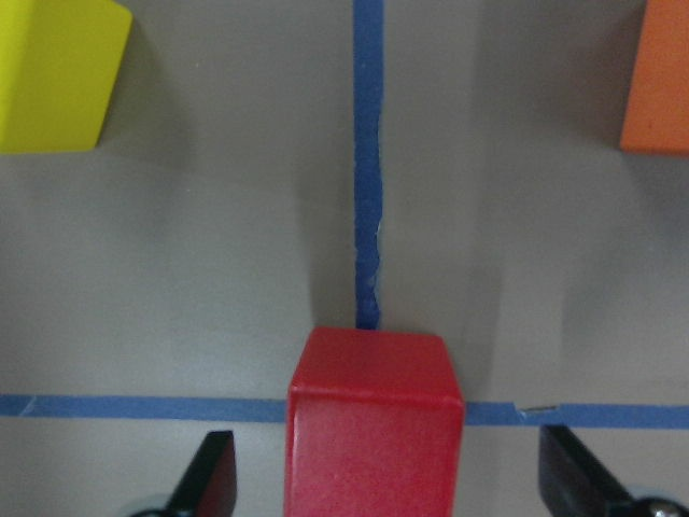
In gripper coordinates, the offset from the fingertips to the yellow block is 3.5 inches to the left, 4.6 inches up and 0.5 inches back.
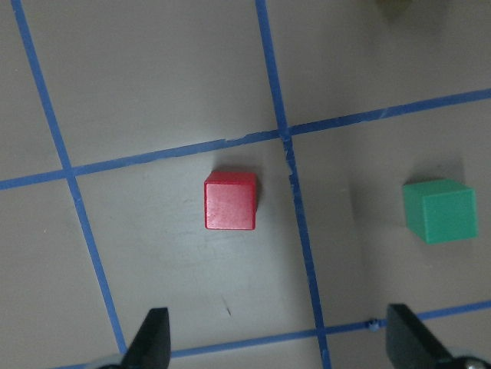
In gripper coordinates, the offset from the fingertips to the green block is 6.5 inches to the right, 0.7 inches up and 6.9 inches forward.
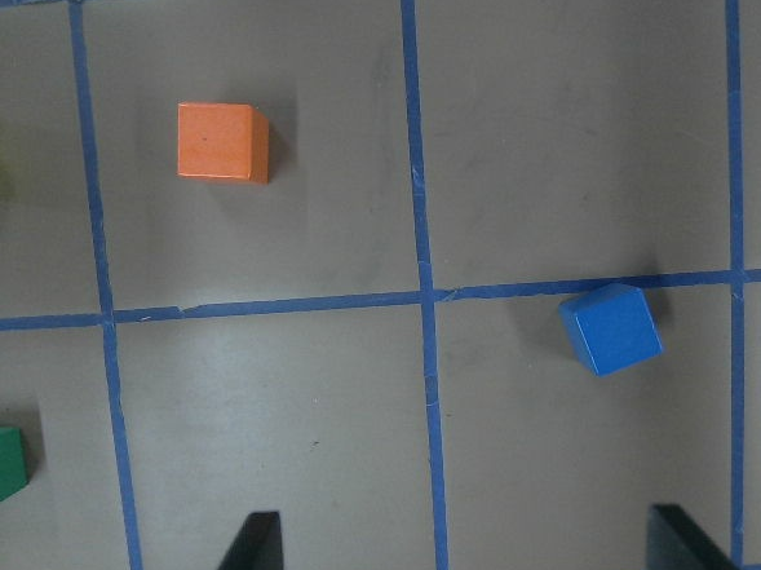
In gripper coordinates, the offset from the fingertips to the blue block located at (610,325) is 4.7 inches to the right, 0.6 inches up and 10.0 inches forward.
